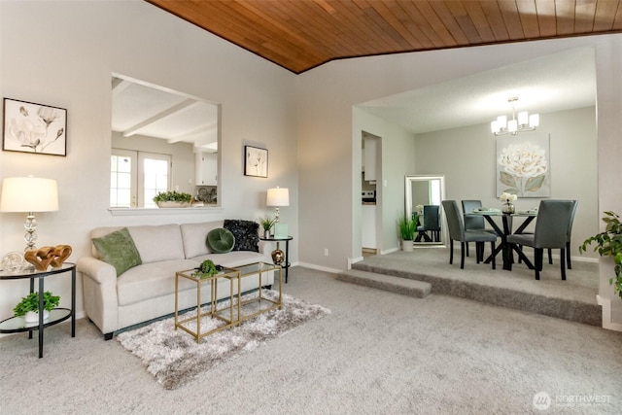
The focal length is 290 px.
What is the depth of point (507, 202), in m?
3.988
